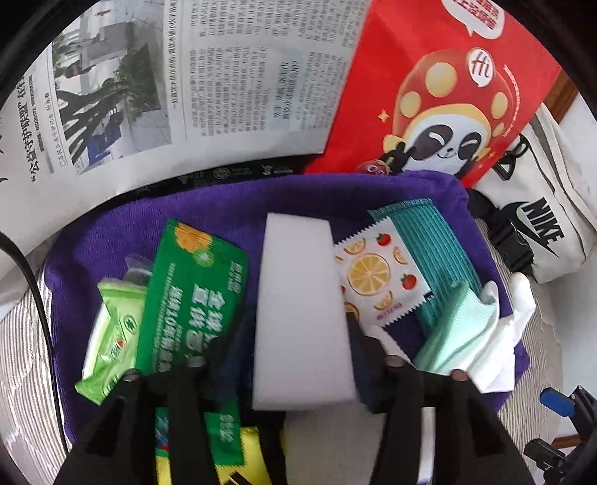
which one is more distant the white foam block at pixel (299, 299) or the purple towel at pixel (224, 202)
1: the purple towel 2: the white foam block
1
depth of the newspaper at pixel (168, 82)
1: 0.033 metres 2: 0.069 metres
2
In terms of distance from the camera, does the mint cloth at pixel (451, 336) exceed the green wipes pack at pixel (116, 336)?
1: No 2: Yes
2
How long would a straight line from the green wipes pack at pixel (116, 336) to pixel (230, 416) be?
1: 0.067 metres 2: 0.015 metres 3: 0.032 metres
1
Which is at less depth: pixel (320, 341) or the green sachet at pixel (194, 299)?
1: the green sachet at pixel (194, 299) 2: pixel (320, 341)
2
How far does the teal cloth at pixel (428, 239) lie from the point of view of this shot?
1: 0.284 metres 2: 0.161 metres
2
